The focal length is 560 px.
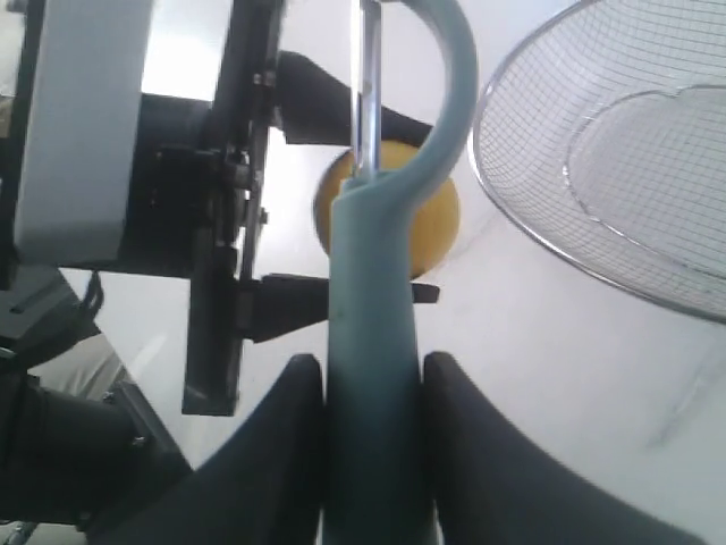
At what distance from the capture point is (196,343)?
201 millimetres

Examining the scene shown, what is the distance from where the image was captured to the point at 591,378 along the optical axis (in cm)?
33.4

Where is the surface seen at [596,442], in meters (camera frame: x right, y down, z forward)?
(0.132, 0.108, 0.317)

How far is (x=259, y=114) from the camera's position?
20.6 centimetres

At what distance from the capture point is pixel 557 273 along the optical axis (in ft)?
1.233

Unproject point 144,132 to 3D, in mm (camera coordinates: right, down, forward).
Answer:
(-70, -38, 183)

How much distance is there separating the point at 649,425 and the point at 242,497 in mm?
303

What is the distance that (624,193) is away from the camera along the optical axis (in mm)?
373

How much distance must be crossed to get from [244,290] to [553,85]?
310 millimetres

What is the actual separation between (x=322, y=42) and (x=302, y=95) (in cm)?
46.0

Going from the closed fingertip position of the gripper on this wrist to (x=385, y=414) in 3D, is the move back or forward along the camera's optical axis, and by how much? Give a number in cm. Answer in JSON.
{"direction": "back", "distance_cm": 2.6}

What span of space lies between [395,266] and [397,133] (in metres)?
0.118

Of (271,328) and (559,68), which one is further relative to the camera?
(559,68)

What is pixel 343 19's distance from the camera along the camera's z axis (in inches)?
25.07

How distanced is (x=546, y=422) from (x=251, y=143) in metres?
0.244

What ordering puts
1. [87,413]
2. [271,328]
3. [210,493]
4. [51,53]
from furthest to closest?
[87,413], [271,328], [51,53], [210,493]

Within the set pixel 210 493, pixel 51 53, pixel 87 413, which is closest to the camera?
pixel 210 493

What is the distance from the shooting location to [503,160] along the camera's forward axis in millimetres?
397

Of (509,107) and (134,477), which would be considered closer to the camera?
(509,107)

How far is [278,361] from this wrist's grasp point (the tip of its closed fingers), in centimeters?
35.3

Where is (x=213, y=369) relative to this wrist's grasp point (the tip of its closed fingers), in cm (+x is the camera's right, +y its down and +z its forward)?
(-5.3, 1.2, 8.4)

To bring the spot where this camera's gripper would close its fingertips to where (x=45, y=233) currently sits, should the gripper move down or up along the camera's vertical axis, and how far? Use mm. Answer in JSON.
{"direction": "up", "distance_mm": 36}

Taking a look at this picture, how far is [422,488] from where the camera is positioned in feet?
0.229

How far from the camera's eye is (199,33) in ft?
2.654

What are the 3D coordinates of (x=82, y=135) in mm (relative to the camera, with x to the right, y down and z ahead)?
(-71, -29, 144)

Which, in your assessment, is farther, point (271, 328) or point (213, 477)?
point (271, 328)

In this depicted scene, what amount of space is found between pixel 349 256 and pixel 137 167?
4.13 inches
